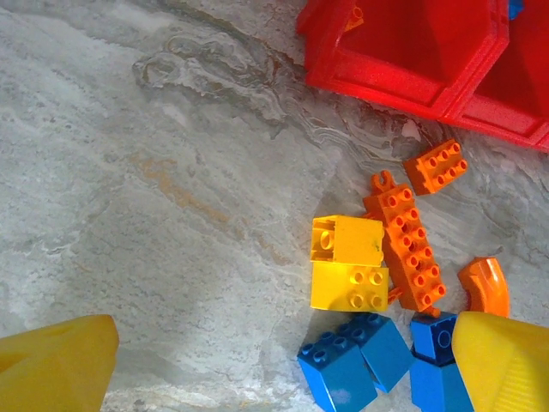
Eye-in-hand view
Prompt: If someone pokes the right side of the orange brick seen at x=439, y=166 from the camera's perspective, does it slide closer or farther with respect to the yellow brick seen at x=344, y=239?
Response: closer

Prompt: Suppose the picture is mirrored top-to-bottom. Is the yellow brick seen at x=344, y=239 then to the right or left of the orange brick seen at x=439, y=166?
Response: left

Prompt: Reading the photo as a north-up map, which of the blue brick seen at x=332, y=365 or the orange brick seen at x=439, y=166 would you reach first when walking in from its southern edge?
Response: the blue brick

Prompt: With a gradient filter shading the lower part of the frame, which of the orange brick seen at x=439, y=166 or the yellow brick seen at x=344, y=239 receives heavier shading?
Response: the yellow brick

